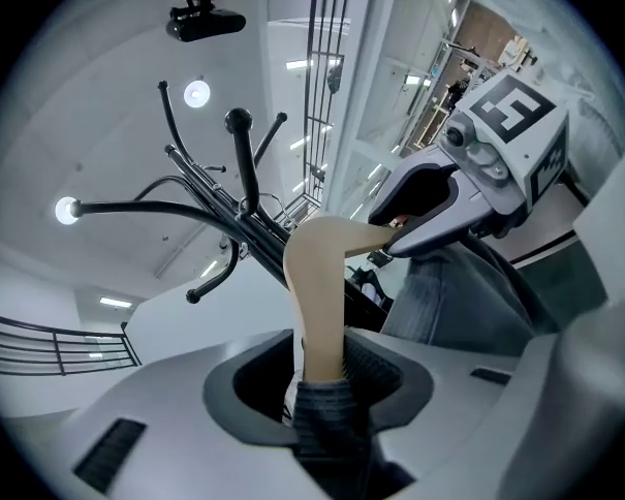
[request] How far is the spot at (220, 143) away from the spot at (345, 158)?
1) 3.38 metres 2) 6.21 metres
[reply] 1
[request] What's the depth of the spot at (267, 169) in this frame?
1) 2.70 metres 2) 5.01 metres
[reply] 2
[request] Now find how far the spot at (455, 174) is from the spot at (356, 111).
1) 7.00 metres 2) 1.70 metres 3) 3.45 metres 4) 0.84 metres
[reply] 3
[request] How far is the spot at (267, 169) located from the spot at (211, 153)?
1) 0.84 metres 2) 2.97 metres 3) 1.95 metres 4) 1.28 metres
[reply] 3
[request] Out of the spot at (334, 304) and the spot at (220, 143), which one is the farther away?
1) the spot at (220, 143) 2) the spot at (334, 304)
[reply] 1
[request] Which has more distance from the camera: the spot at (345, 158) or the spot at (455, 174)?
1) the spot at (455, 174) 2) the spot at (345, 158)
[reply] 2
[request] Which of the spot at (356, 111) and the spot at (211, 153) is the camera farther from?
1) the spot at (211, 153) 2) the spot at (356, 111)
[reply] 1
